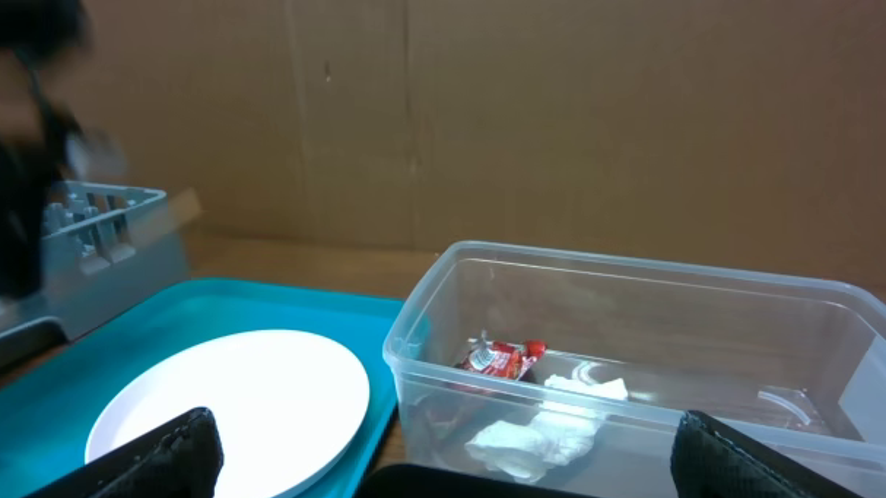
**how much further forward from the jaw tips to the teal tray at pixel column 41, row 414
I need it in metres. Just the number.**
0.202

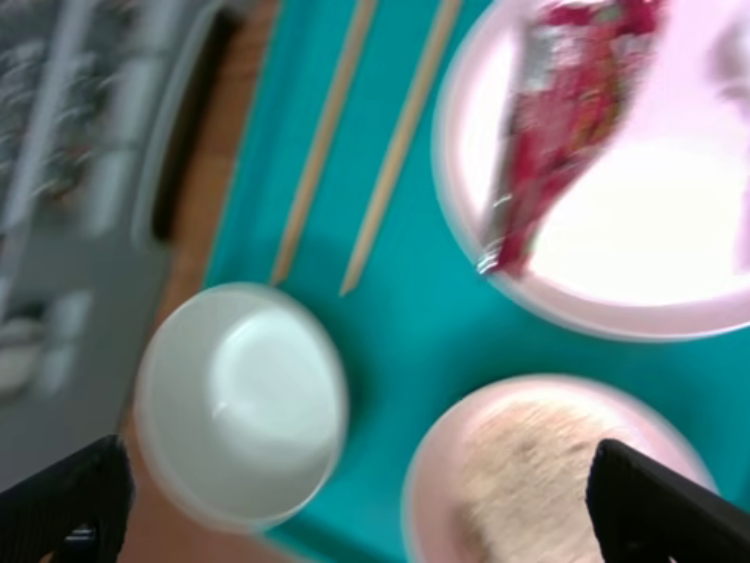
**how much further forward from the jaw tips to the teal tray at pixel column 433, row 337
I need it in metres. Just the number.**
0.160

